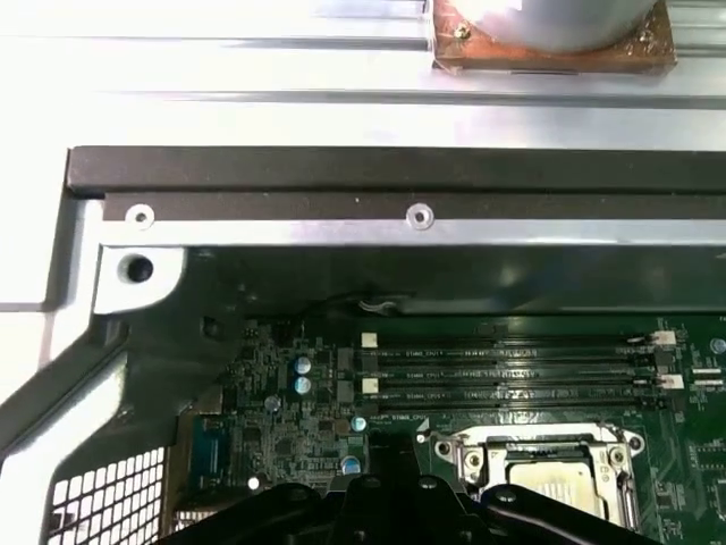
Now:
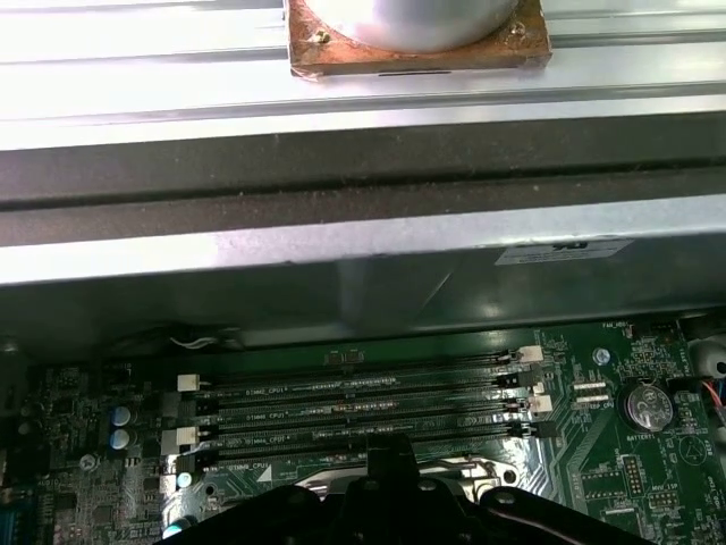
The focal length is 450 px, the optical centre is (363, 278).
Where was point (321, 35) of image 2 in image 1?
[463, 31]
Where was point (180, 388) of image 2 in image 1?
[364, 345]
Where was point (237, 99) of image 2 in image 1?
[382, 86]
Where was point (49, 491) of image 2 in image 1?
[237, 424]
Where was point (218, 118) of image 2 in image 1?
[364, 102]
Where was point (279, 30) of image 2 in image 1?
[421, 22]
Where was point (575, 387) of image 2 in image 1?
[694, 371]
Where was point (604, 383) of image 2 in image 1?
[719, 369]
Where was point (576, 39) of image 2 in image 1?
[699, 48]
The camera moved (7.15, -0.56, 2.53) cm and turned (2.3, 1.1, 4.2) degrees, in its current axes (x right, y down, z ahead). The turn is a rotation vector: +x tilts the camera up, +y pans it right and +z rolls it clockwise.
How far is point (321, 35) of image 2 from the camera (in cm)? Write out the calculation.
Match in image 1: (463, 31)
Lens distortion: small
Corrected for the turn = (463, 31) rotated by (-2.3, -1.1, -4.2) degrees = (435, 49)
Disparity in x = 435 - 321 = 114 px
Pixels from centre = 435 - 363 = 72 px
Depth = (focal length × move right - pixels from centre × move ahead) / disparity = (450 × 7.15 - 72 × 2.53) / 114 = (3217.5 - 182.16) / 114 = 3035.34 / 114 = 26.6 cm
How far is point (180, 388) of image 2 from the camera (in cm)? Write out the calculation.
Match in image 1: (364, 345)
Lens distortion: small
Corrected for the turn = (364, 345) rotated by (-2.3, -1.1, -4.2) degrees = (361, 364)
Disparity in x = 361 - 180 = 181 px
Pixels from centre = 361 - 363 = -2 px
Depth = (focal length × move right - pixels from centre × move ahead) / disparity = (450 × 7.15 - (-2) × 2.53) / 181 = (3217.5 - (-5.06)) / 181 = 3222.56 / 181 = 17.8 cm
